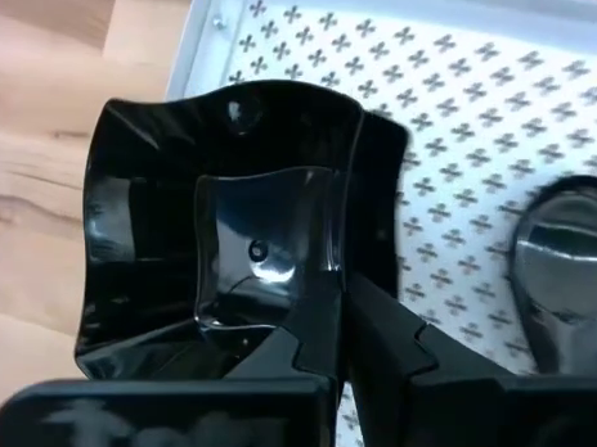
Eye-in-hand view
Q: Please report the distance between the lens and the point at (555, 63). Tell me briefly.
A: Depth: 15.1 cm.
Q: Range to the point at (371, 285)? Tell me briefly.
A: It's roughly 9.4 cm from the lens.
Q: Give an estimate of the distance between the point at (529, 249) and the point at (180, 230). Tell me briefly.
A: Just about 12.2 cm.
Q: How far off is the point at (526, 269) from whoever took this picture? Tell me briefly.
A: Looks like 14.4 cm.
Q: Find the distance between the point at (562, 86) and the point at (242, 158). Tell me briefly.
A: I'd say 12.0 cm.
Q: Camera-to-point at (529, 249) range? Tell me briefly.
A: The depth is 14.4 cm.
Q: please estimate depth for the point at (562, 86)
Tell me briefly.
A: 15.0 cm, roughly.
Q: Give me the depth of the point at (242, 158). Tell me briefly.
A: Roughly 14.7 cm from the viewpoint.
